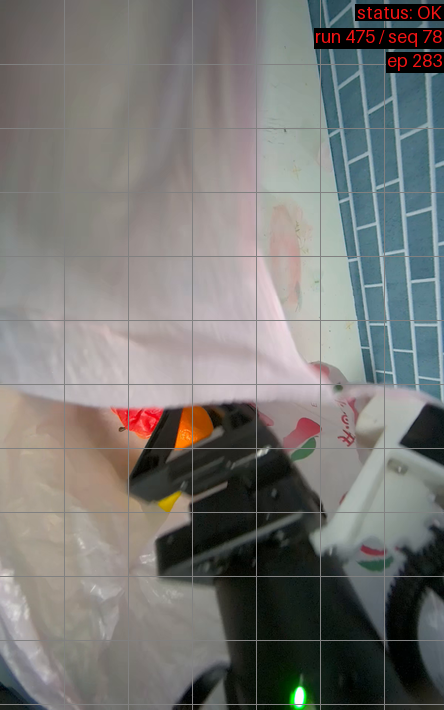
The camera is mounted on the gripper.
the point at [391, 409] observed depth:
10.4 cm.
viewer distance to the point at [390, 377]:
61.6 cm.
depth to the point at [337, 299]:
51.9 cm.
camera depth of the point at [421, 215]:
45.7 cm.
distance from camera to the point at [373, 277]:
55.4 cm.
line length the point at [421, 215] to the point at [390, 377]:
35.9 cm.
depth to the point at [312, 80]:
43.9 cm.
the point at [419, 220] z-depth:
46.3 cm.
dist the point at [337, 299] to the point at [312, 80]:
38.8 cm.
